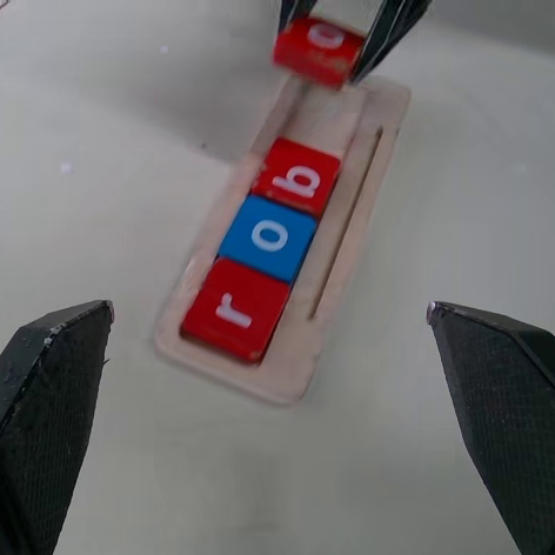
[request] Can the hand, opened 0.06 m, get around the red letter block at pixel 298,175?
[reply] Yes
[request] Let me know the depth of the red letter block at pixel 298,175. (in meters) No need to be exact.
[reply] Roughly 0.20 m
